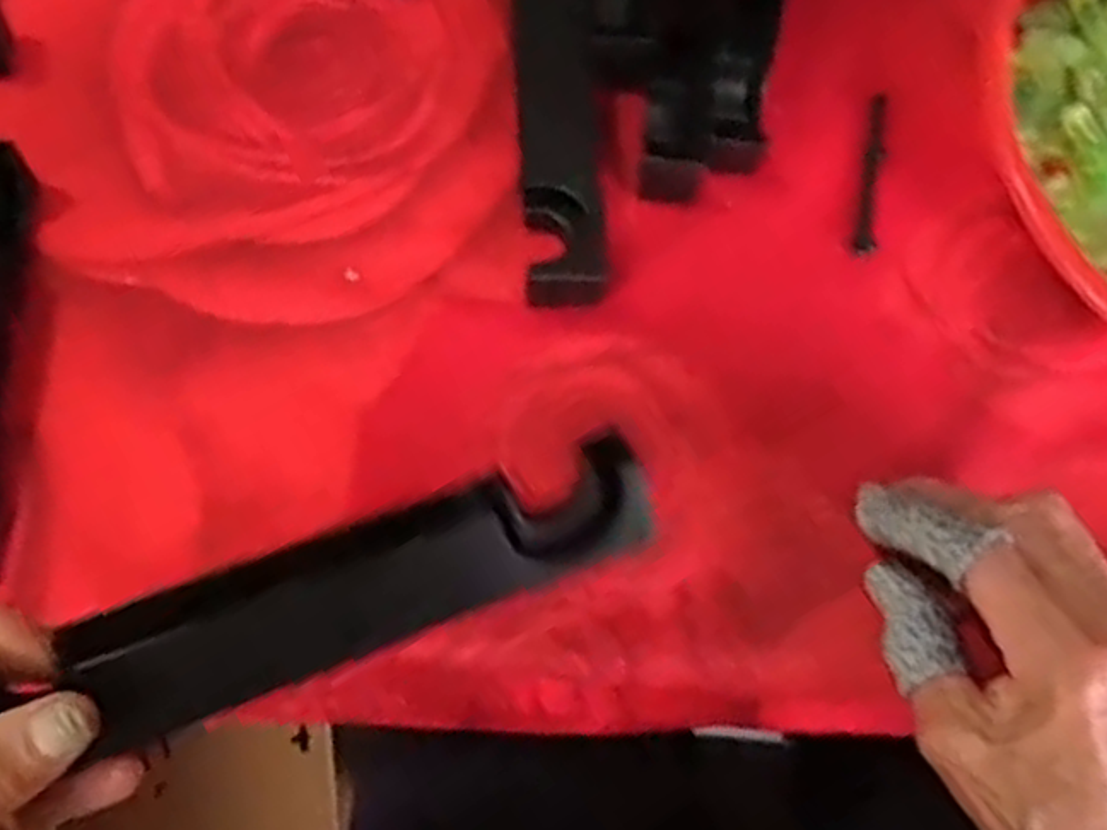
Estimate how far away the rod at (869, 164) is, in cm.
45.8
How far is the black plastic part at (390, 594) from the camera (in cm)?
31.1
